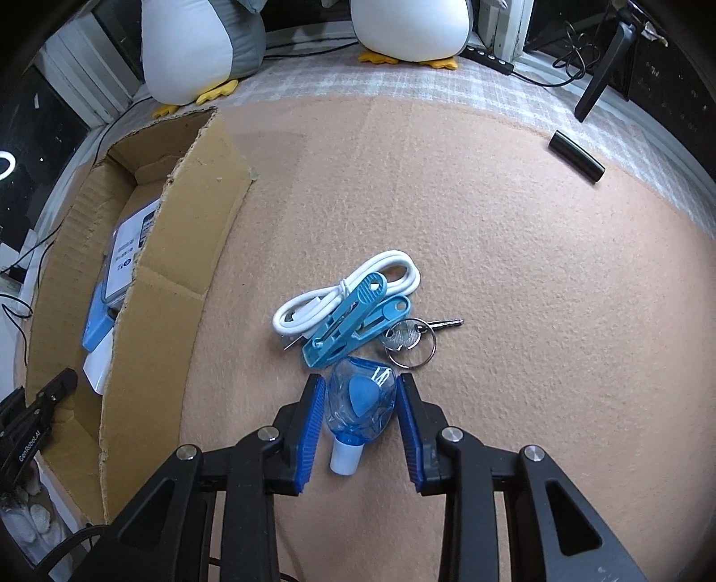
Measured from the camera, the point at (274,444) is 7 cm away.
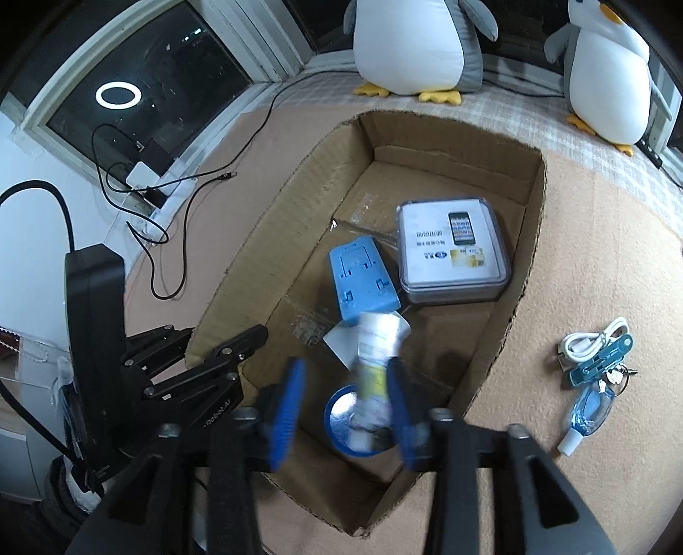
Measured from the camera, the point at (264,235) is 19 cm away.
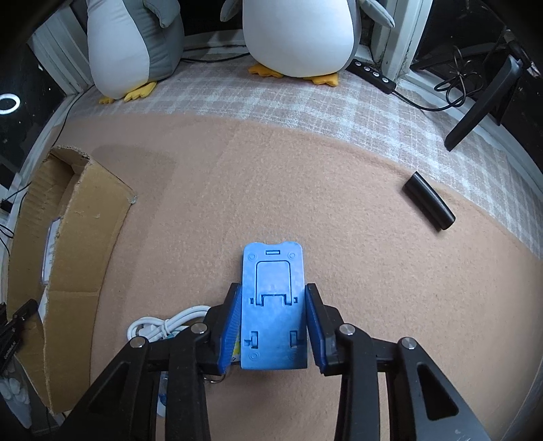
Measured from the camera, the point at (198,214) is 15 cm away.
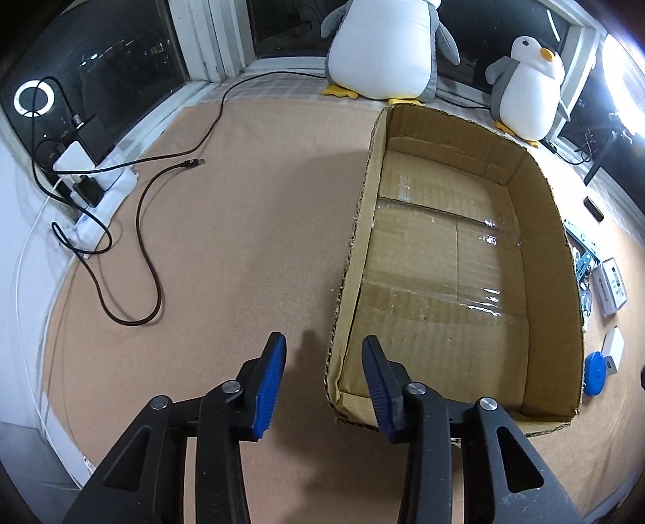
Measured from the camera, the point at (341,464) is 13 cm away.
